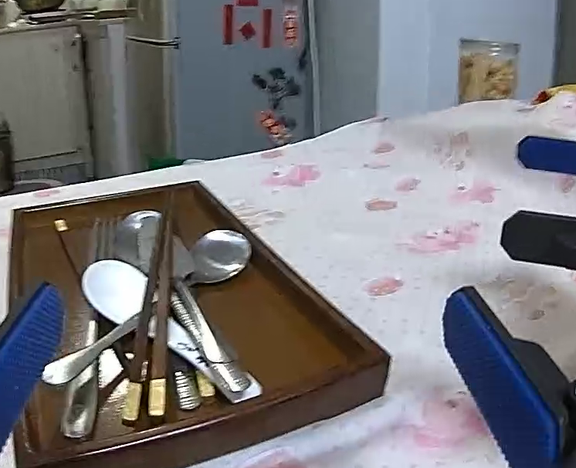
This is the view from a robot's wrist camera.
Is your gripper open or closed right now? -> It is open.
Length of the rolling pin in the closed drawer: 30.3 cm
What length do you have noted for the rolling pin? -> 30.3 cm
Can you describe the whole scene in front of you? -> A brown wooden tray holding spoons, a fork and chopsticks sits on a table covered with a white cloth with pink flowers. Behind it are a grey fridge with red decorations and a jar. Blue and black gripper parts show at the left and right edges.
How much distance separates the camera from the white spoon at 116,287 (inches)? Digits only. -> 10.7
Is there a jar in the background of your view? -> Yes, a clear jar stands towards the back on the right.
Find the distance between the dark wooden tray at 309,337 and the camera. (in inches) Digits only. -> 10.6
